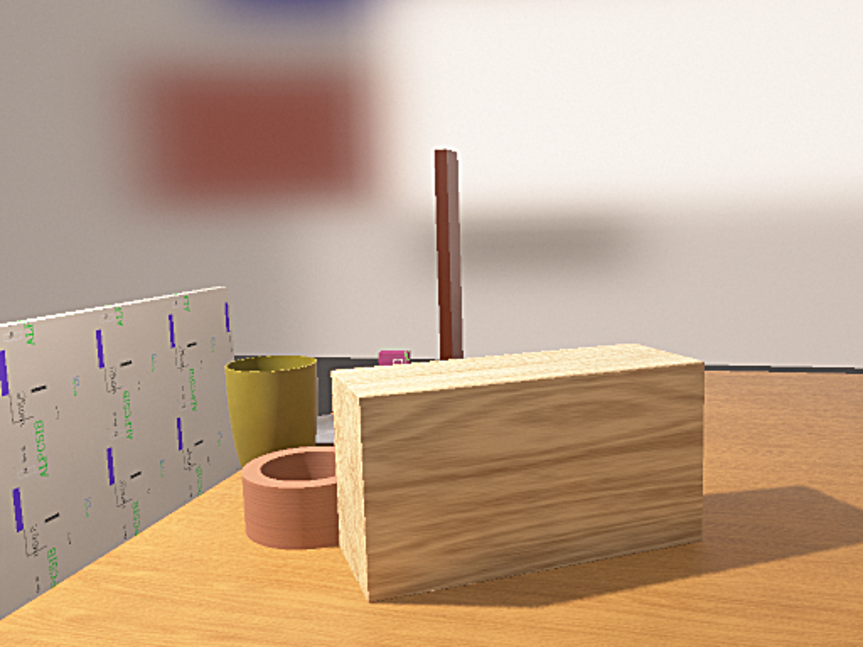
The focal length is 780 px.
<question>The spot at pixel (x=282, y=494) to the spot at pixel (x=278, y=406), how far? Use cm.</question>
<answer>12.2 cm</answer>
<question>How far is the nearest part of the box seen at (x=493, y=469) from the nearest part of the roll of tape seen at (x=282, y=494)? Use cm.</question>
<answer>0.6 cm</answer>
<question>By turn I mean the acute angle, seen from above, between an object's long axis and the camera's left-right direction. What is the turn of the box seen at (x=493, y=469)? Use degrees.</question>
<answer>18°</answer>
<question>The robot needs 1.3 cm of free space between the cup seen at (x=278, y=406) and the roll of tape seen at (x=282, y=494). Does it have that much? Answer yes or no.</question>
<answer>yes</answer>
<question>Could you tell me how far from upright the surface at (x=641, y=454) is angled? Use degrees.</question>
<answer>0°</answer>
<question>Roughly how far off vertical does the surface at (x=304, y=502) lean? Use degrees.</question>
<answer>0°</answer>
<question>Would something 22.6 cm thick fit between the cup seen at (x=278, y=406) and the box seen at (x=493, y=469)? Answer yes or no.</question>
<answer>no</answer>
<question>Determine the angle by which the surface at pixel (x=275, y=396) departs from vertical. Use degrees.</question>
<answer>1°</answer>
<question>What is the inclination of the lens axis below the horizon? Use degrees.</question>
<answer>8°</answer>
